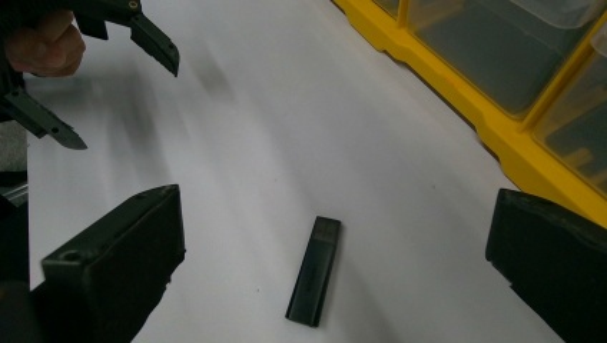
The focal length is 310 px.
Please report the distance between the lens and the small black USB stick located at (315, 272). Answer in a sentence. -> In camera coordinates, the small black USB stick located at (315, 272) has a depth of 176 mm.
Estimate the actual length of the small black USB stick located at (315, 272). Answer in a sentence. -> From one end to the other, the small black USB stick located at (315, 272) is roughly 61 mm.
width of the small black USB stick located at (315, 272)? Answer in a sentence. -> To fit around the small black USB stick located at (315, 272), the fingers should spread 17 mm.
